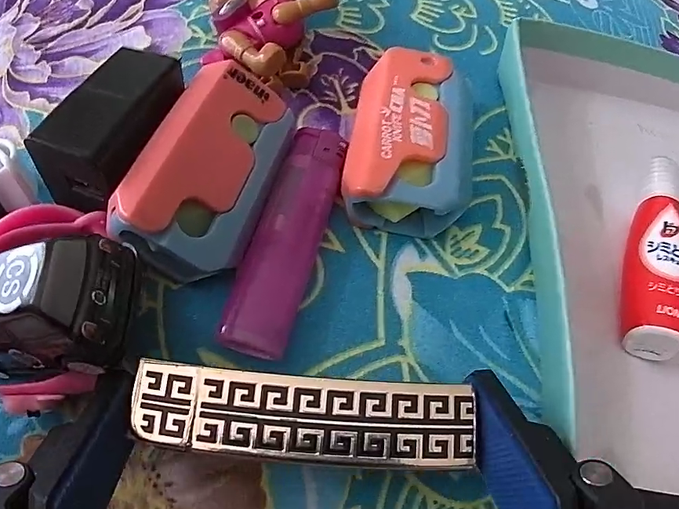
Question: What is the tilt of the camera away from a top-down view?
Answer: 26°

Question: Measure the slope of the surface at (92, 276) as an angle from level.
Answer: 39°

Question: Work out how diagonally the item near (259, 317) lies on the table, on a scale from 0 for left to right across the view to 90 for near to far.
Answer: 75°

